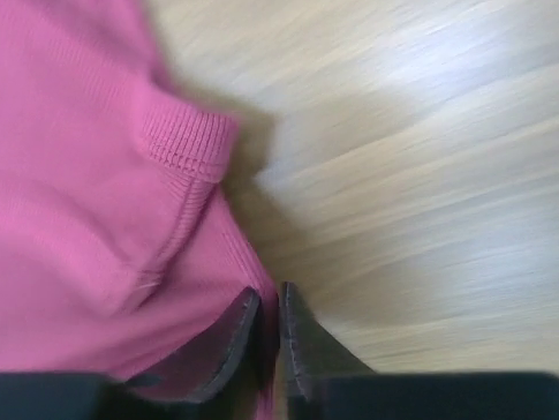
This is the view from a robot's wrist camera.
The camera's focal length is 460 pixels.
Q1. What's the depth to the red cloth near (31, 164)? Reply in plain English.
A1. Looking through the camera, the red cloth near (31, 164) is about 18 cm away.

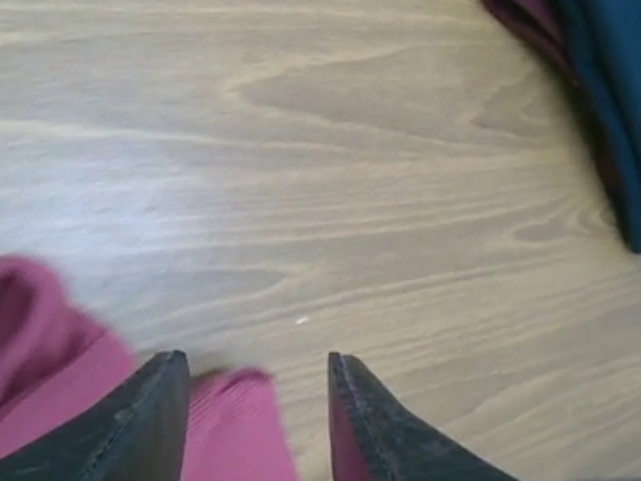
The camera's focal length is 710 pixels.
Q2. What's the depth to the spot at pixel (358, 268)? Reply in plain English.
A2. Looking through the camera, the spot at pixel (358, 268) is about 31 cm away.

